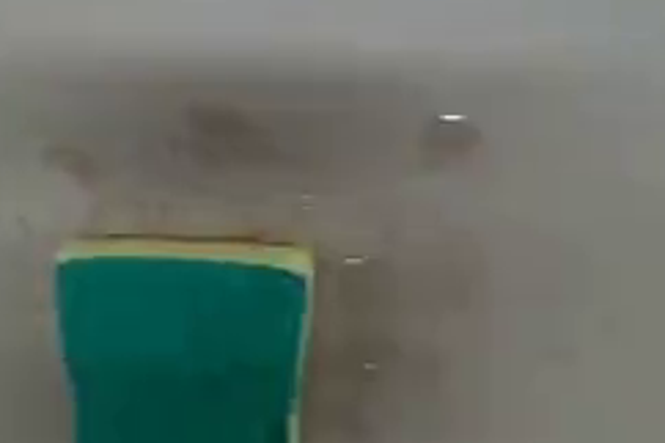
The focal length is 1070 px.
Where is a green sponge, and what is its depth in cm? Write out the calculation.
Position in the image: (179, 328)
Edges: (77, 419), (296, 428)
Span in the image = sqrt((296 - 77)^2 + (428 - 419)^2) = 219 px
Actual span ≈ 6.0 cm
Depth = focal length * actual span / span in the image = 1070 * 6.0 / 219 = 29.3 cm
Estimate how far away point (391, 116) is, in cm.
29.7
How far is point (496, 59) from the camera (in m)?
0.29
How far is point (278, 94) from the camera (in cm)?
29.6
